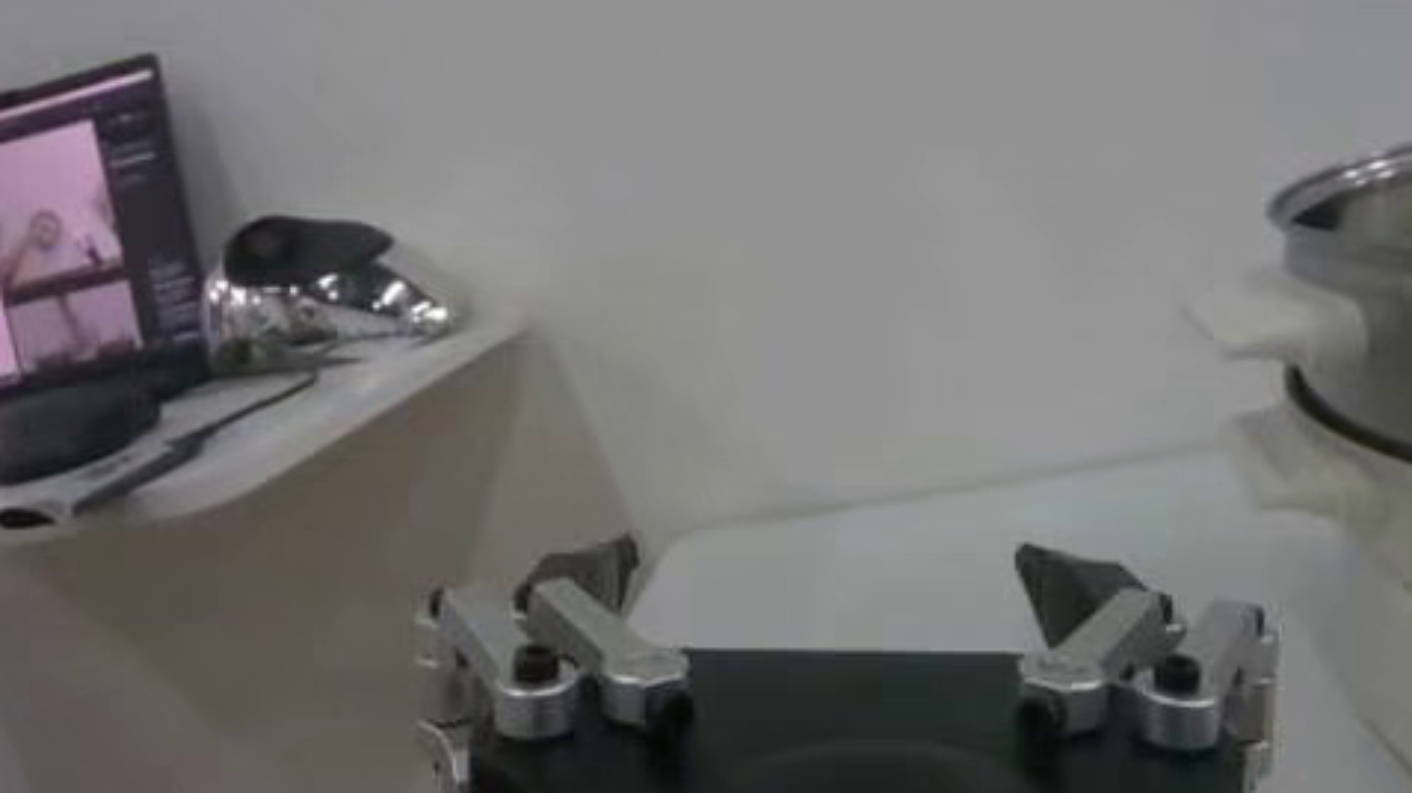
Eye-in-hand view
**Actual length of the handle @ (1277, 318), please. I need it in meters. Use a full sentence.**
The object referred to as the handle @ (1277, 318) is roughly 0.064 meters long.

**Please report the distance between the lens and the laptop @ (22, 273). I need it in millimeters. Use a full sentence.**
The distance from the camera to the laptop @ (22, 273) is 796 millimeters.

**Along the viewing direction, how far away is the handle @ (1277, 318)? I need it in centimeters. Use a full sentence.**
From where the picture was taken, the handle @ (1277, 318) is about 33.0 centimeters away.

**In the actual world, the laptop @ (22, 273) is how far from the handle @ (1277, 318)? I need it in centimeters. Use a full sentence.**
The 3D distance between the laptop @ (22, 273) and the handle @ (1277, 318) comes to 92.7 centimeters.

